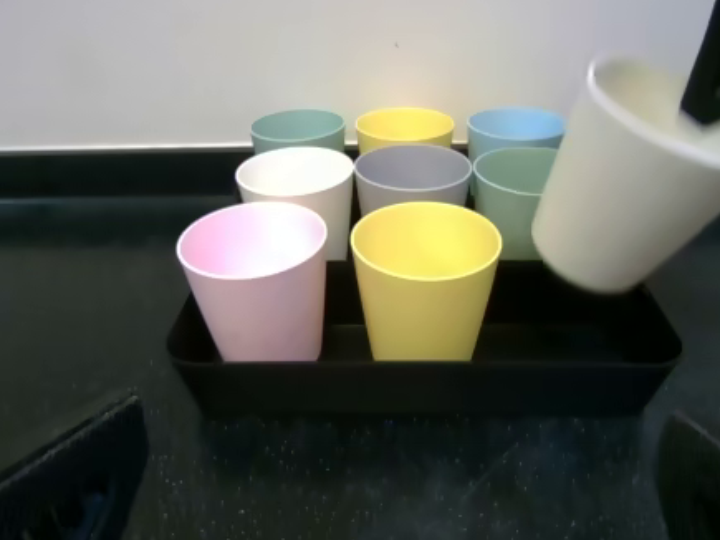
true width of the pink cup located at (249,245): 6 centimeters
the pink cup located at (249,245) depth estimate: 29 centimeters
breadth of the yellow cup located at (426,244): 6 centimeters
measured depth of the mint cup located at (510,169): 36 centimeters
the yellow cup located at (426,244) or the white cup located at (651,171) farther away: The yellow cup
